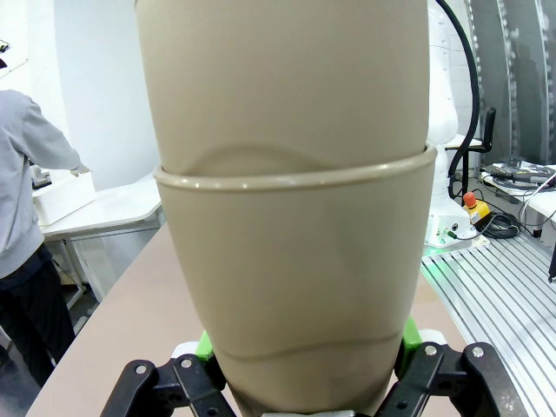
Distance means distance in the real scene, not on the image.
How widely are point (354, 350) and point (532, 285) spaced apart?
761 mm

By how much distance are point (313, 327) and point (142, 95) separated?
308.1 centimetres

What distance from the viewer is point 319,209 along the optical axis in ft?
0.202

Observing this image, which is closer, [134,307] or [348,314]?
[348,314]

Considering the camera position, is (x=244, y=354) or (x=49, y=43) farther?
(x=49, y=43)

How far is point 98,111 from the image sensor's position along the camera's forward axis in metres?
1.894

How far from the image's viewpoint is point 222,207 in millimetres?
64

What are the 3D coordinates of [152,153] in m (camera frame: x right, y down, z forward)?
(-1.199, -0.580, 2.775)

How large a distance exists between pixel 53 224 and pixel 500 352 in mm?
1589

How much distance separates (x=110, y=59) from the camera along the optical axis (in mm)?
2020

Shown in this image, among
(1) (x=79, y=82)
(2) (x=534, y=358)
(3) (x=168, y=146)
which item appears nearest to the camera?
(3) (x=168, y=146)

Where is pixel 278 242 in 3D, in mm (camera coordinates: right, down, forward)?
(0, 6, 65)

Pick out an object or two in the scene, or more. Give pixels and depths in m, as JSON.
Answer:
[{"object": "basket", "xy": [65, 198], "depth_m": 1.195}]

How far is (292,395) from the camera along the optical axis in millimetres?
87

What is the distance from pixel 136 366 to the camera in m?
0.088

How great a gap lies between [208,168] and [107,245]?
2156 millimetres

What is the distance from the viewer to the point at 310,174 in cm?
6.0

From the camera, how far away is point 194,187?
2.54 inches
